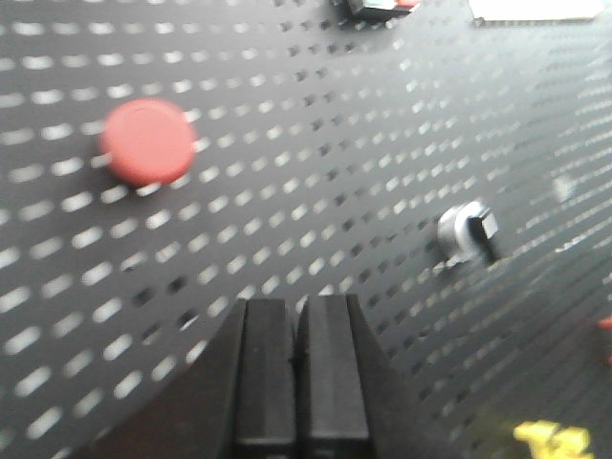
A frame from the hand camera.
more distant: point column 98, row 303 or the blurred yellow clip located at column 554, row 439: blurred yellow clip located at column 554, row 439
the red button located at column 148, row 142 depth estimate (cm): 19.8
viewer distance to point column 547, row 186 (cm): 42.8
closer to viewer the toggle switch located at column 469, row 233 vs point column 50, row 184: point column 50, row 184
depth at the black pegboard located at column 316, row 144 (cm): 27.8
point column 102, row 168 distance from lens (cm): 20.8
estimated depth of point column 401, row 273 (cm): 29.7
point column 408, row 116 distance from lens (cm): 33.1
